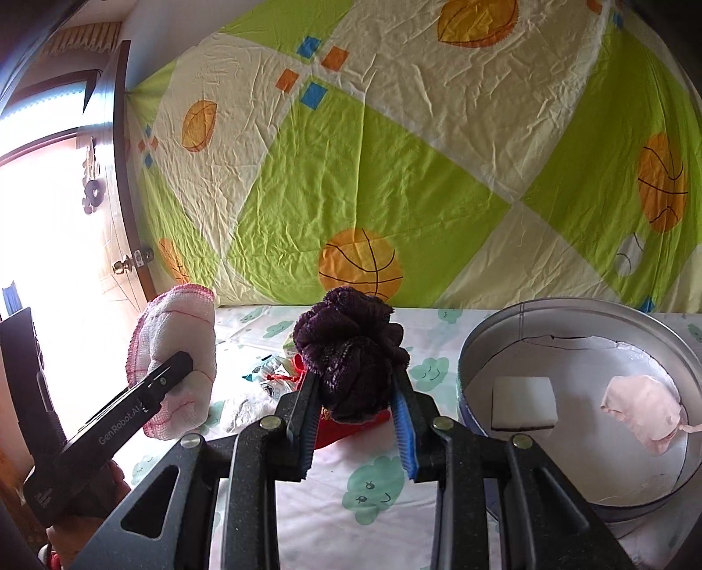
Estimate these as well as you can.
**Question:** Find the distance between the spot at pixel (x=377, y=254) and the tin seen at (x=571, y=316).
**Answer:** 0.296 meters

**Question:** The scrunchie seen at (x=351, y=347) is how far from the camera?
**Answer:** 0.109 meters

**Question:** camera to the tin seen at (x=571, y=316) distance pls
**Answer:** 0.255 meters

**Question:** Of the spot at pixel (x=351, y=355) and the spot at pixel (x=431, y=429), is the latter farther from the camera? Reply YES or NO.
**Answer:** NO

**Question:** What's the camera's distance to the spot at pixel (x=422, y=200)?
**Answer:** 0.346 meters

